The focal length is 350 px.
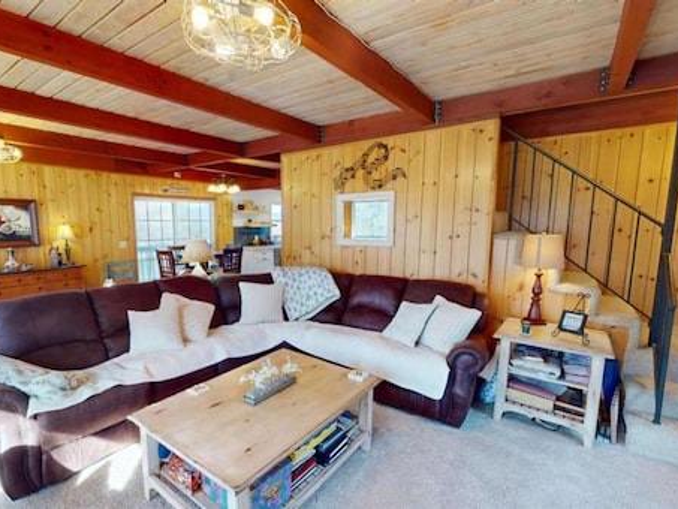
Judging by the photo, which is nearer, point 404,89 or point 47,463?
point 47,463

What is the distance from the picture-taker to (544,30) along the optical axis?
6.49 feet

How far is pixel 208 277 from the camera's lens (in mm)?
3376

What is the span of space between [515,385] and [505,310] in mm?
770

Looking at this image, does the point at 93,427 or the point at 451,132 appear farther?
the point at 451,132

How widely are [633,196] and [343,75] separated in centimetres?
288

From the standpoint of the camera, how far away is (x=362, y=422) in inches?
87.6

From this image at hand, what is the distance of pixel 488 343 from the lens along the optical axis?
2898mm

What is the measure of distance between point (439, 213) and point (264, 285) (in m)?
1.84

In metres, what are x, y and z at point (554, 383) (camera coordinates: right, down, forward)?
(1.49, 0.91, 2.62)

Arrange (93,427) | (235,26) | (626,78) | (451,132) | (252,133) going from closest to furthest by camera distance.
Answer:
(235,26) < (93,427) < (626,78) < (451,132) < (252,133)

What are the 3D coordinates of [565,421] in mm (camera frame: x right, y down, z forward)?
(1447, 1089, 2431)

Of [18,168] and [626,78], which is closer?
[626,78]

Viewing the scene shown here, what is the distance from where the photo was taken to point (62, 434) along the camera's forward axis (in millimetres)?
1691

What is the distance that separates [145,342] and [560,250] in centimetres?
312

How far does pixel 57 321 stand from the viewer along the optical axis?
88.1 inches

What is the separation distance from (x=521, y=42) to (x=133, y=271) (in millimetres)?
5964

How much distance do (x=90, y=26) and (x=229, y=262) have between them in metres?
4.47

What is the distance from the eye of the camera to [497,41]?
6.79 feet

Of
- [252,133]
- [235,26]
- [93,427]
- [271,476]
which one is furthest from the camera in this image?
[252,133]

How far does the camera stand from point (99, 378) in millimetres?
1999

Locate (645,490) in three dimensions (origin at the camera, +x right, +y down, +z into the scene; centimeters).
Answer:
(160, 125, 202)

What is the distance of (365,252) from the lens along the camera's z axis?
378cm
